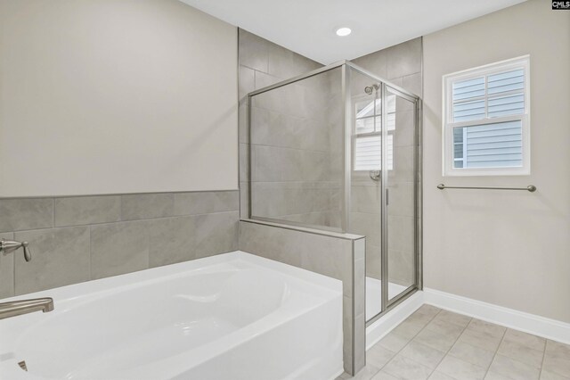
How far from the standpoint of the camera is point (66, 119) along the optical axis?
5.79ft

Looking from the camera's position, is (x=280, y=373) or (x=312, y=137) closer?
(x=280, y=373)

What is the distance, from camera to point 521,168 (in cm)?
232

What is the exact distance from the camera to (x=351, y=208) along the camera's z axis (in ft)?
6.62

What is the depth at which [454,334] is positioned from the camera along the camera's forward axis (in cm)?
228

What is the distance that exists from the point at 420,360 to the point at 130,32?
2.87m

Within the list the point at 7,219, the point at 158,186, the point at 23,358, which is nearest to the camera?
the point at 23,358

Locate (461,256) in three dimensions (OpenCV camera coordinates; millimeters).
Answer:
(1541, 578, 2639)

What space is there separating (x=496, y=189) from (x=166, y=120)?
261 centimetres

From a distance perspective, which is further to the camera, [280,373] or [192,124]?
[192,124]

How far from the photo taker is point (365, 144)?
225cm

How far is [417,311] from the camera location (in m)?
2.67

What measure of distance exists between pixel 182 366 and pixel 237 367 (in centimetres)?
25

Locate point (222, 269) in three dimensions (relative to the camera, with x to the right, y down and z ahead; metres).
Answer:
(-0.48, 0.61, 2.30)

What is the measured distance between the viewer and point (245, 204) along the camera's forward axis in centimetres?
267

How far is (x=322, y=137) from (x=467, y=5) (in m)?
1.52

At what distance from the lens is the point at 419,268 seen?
9.49 ft

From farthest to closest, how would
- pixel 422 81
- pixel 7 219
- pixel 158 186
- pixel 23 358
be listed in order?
pixel 422 81, pixel 158 186, pixel 7 219, pixel 23 358

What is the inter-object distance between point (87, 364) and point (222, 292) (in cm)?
86

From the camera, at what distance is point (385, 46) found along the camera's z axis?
119 inches

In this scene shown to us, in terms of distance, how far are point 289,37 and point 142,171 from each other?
70.5 inches

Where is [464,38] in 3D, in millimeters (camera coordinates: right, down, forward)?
(1542, -1297, 2602)

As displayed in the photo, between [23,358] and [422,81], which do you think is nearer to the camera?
[23,358]
